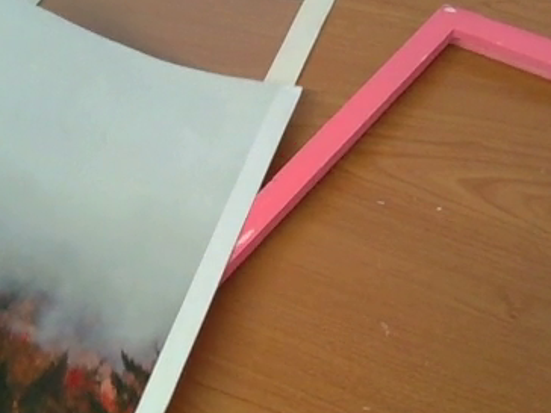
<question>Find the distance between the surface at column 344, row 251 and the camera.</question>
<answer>35.0 cm.</answer>
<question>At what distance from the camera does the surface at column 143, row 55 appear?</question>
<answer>48.2 cm.</answer>
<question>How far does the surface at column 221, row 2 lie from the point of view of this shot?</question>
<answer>52.3 cm.</answer>
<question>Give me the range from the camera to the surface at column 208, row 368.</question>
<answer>32.1 cm.</answer>
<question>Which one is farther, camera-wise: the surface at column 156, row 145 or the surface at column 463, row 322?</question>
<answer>The surface at column 156, row 145.</answer>
